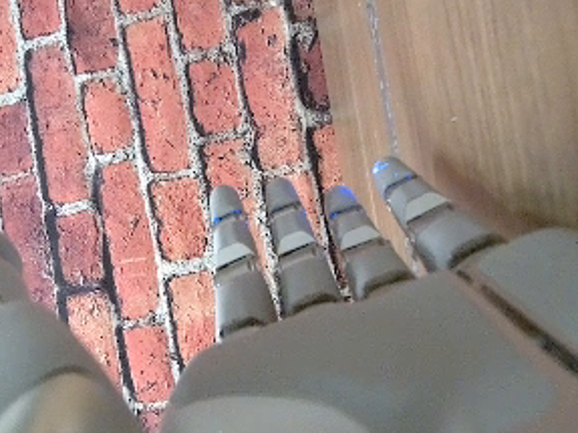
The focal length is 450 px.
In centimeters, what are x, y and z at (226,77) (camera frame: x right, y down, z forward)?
(-7.9, -15.7, 53.8)

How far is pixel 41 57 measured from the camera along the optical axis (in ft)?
1.745

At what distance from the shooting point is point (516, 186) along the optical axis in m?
0.143

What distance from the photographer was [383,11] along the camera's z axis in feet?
0.817

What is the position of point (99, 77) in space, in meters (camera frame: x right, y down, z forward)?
(-0.241, -0.162, 0.534)

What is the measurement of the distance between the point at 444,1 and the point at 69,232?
503 millimetres

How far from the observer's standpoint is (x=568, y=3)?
0.106 meters

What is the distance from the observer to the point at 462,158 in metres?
0.179

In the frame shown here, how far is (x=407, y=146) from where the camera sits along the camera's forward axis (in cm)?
24.6

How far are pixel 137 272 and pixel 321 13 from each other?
34.8 cm

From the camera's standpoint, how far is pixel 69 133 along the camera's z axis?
0.533m

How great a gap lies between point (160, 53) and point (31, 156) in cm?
20.6

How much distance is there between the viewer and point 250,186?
541 mm

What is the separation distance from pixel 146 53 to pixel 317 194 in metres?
0.266

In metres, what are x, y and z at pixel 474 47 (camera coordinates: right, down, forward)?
(0.058, -0.050, 0.152)

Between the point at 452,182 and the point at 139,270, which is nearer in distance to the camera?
the point at 452,182

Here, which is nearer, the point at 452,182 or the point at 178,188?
the point at 452,182

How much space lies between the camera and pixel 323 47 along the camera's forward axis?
0.500 meters

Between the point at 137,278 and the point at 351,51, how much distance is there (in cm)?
35.3

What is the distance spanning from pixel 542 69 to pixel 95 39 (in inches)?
21.41
